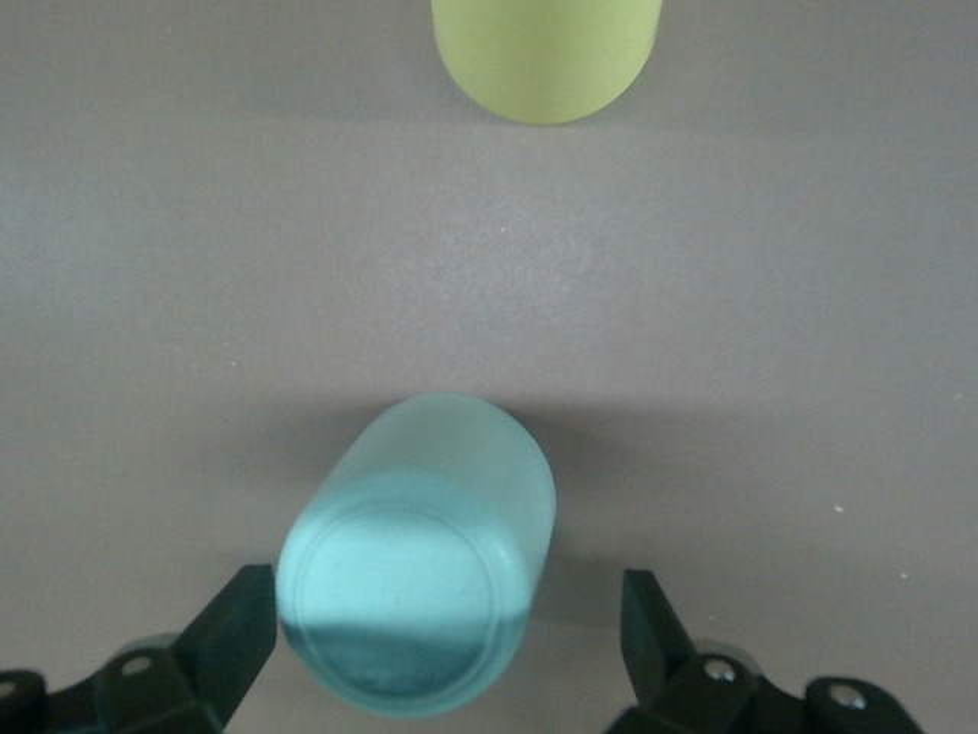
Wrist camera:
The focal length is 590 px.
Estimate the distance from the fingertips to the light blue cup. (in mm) 49 mm
